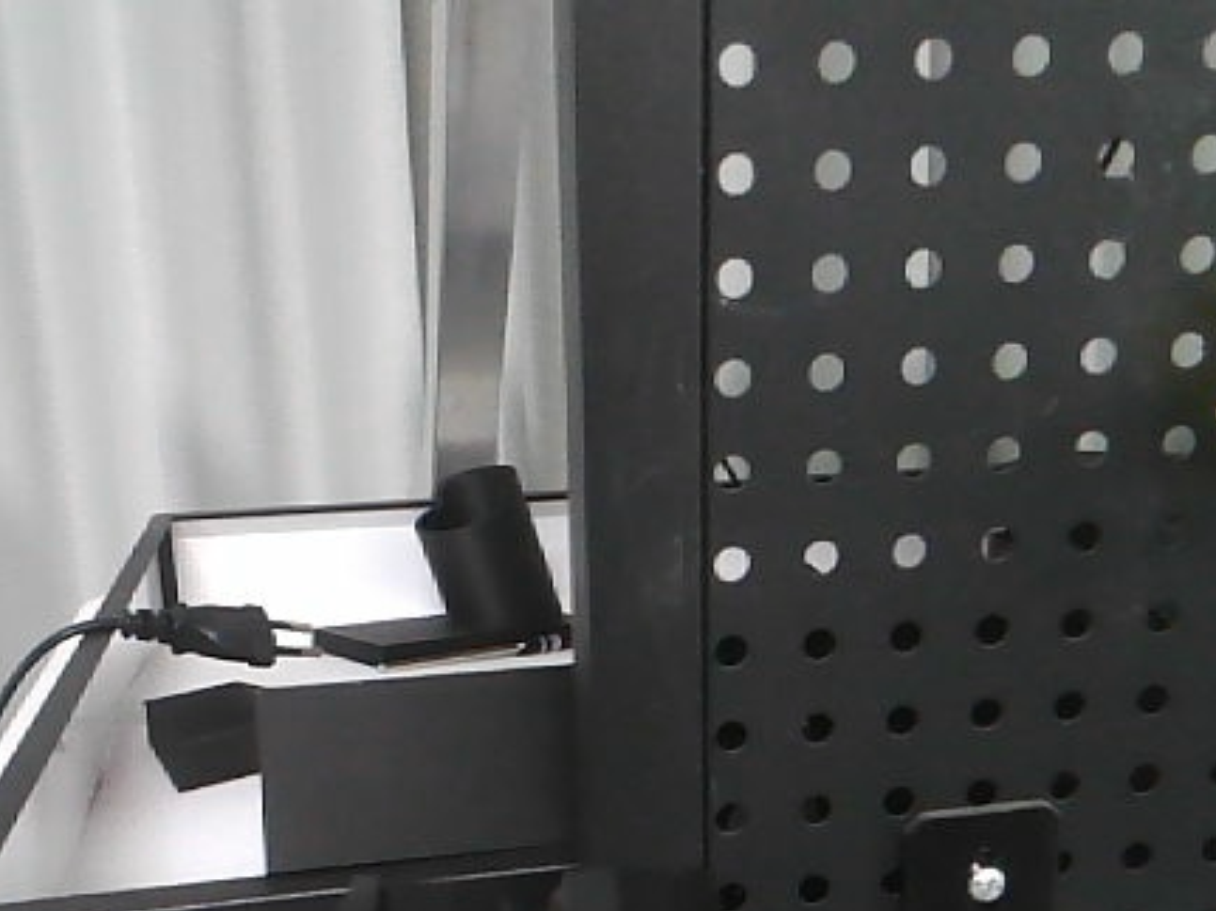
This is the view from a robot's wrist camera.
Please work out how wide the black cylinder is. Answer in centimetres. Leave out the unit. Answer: 4.5
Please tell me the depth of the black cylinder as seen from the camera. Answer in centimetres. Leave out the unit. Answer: 57.1
